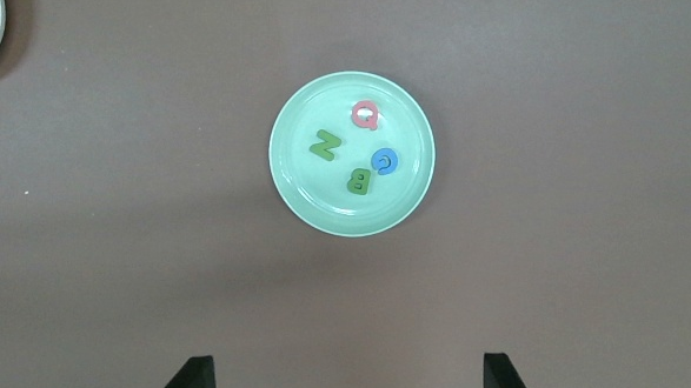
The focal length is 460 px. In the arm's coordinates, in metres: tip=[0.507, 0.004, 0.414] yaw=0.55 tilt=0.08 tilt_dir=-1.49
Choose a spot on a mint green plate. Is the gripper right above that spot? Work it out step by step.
Mint green plate: pixel (351, 142)
Spot straight below the gripper: (378, 184)
Offset right in the image ≈ -0.033 m
Offset up in the image ≈ 0.051 m
Image right, in the arm's axes = (cos(yaw), sin(yaw)) = (cos(0.55), sin(0.55)) = (0.853, 0.523)
Image up, in the arm's axes = (-sin(yaw), cos(yaw)) = (-0.523, 0.853)
Move = offset right * image right + offset up * image up = -0.033 * (0.853, 0.523) + 0.051 * (-0.523, 0.853) = (-0.055, 0.026) m
New position = tip + move = (0.507, 0.004) + (-0.055, 0.026) = (0.452, 0.030) m
Distance to move = sqrt((-0.055)^2 + 0.026^2) = 0.061 m
Lined up (within 0.02 m)? 0.061 >= 0.02, so no
